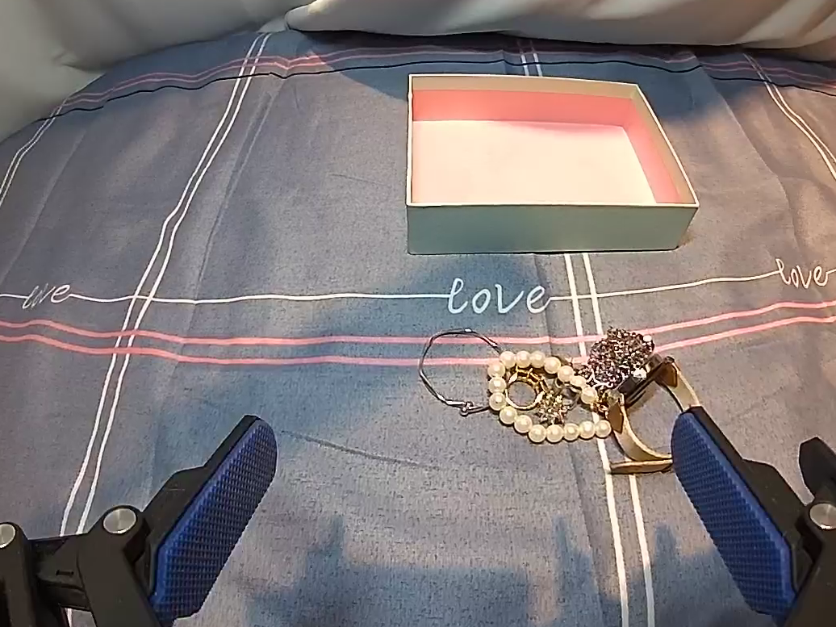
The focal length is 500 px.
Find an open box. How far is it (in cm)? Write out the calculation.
Pixel: (547, 164)
Endpoints: (407, 164), (682, 164)
Size in pixels = 682 - 407 = 275 px
Actual size ≈ 21.5 cm
Distance = focal length * actual size / size in pixels = 500 * 21.5 / 275 = 39.1 cm
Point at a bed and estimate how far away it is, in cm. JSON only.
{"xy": [231, 183], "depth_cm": 37.0}
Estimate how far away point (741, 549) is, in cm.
7.3
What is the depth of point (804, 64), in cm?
53.9
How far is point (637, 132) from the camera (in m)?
0.408
